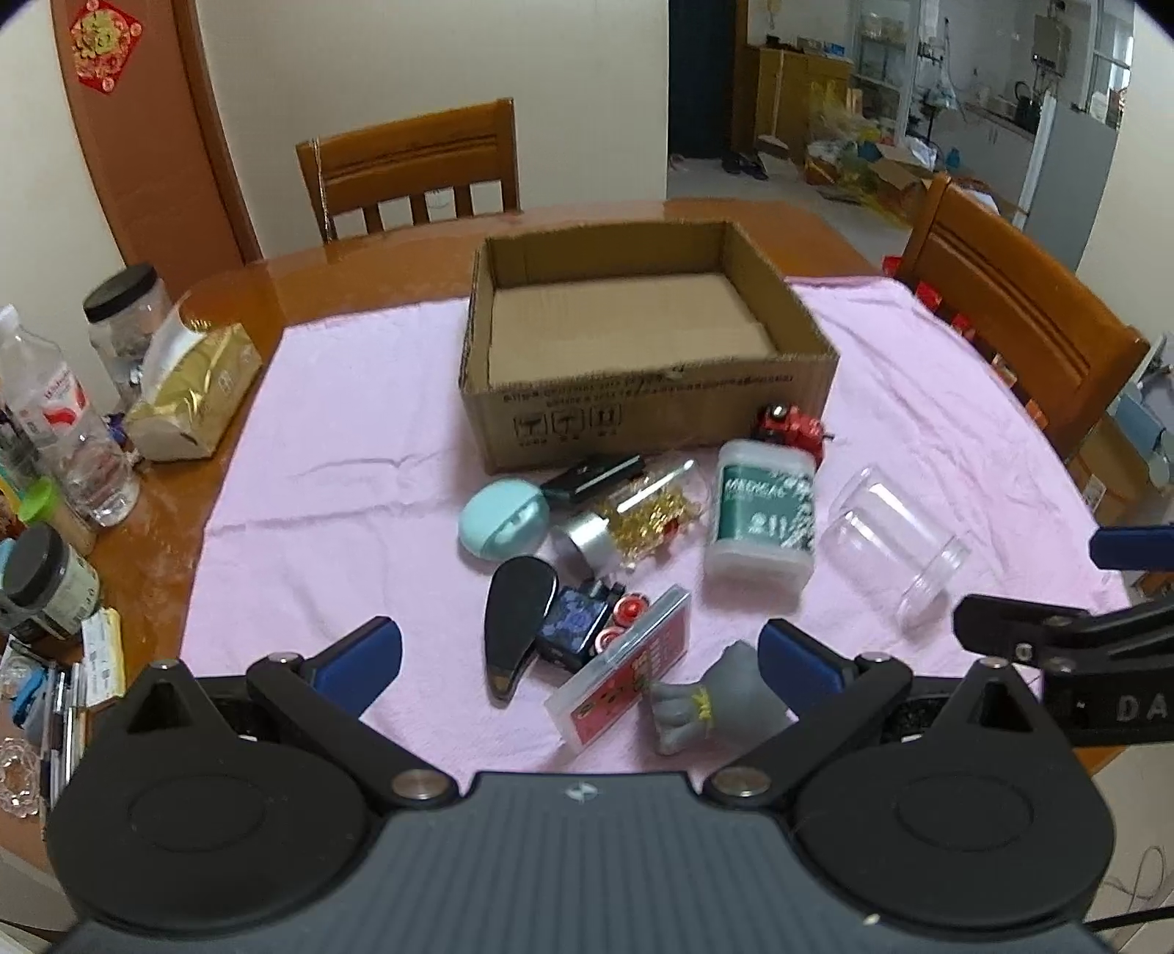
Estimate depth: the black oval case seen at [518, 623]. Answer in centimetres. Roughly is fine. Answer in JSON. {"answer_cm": 29}
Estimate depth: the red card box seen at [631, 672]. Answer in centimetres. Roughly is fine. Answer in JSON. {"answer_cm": 25}
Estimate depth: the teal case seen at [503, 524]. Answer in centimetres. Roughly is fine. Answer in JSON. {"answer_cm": 33}
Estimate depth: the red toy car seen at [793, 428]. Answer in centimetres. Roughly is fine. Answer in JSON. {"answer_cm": 33}
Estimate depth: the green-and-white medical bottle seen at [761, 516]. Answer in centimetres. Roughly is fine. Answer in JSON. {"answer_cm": 30}
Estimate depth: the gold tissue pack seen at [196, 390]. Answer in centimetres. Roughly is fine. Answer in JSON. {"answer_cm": 39}
